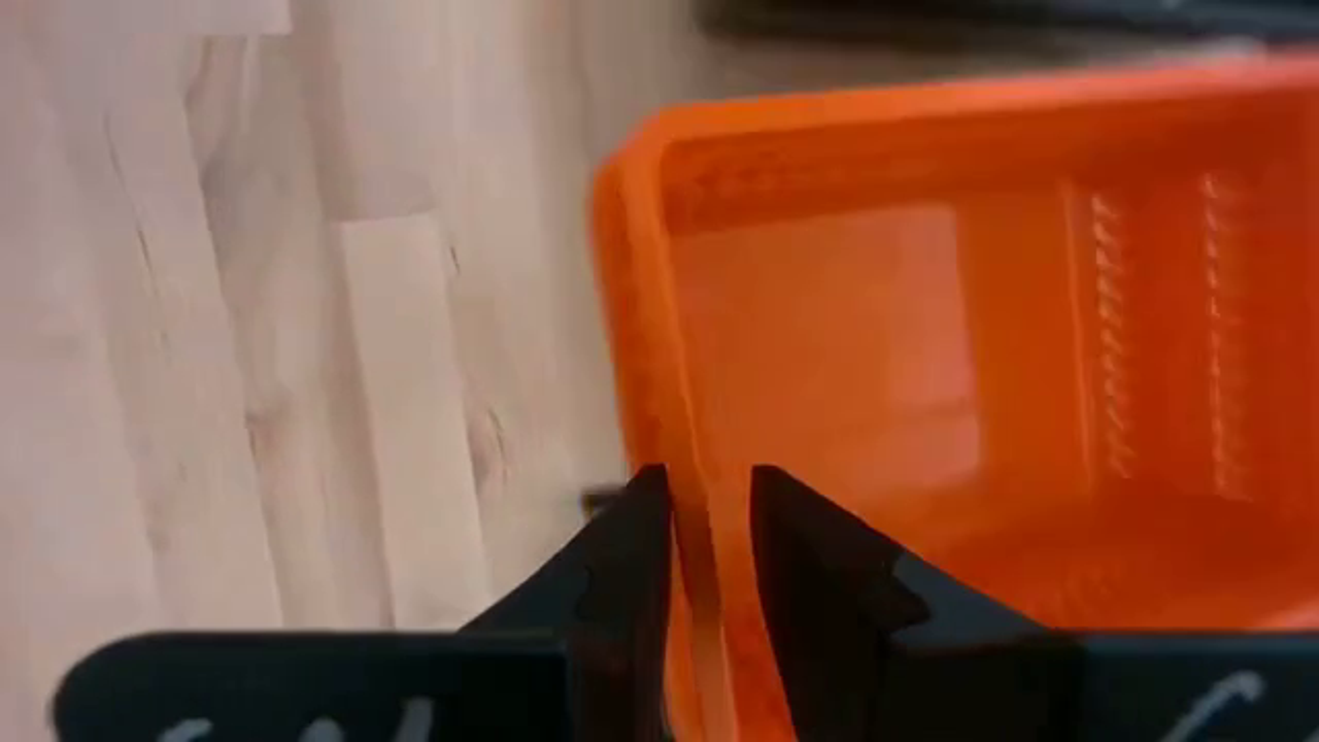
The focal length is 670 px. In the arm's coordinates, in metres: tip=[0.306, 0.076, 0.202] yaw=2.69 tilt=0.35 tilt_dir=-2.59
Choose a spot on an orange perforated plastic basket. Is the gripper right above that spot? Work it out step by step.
Orange perforated plastic basket: at (959, 285)
Spot straight below the gripper: (590, 385)
Error right in the image ~ 0.085 m
Error up in the image ~ 0.039 m
Image right, in the arm's axes = (cos(yaw), sin(yaw)) = (cos(2.69), sin(2.69)) = (-0.900, 0.436)
Image up, in the arm's axes = (-sin(yaw), cos(yaw)) = (-0.436, -0.900)
Move = error right * image right + error up * image up = 0.085 * (-0.900, 0.436) + 0.039 * (-0.436, -0.900) = (-0.094, 0.002) m
New position = tip + move = (0.306, 0.076) + (-0.094, 0.002) = (0.212, 0.078) m
Length of the move = sqrt((-0.094)**2 + 0.002**2) = 0.094 m
Lined up (within 0.02 m)? 0.094 >= 0.02, so no
